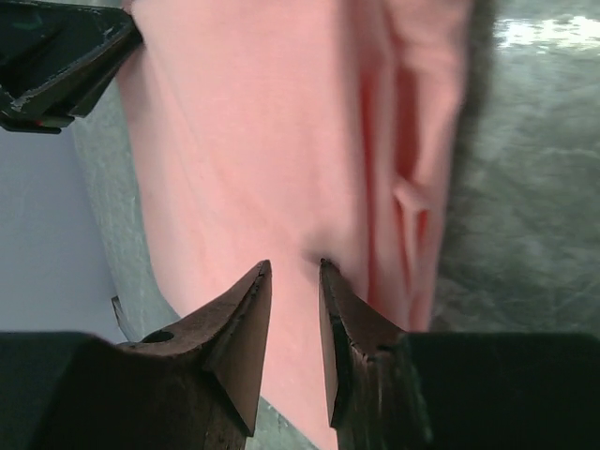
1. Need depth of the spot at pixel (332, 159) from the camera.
About 12.4 centimetres from the camera.
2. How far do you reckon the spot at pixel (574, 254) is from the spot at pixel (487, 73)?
They're about 5.4 centimetres apart.
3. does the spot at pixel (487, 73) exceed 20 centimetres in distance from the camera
No.
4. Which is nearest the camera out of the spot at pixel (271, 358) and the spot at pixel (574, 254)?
The spot at pixel (574, 254) is the nearer one.
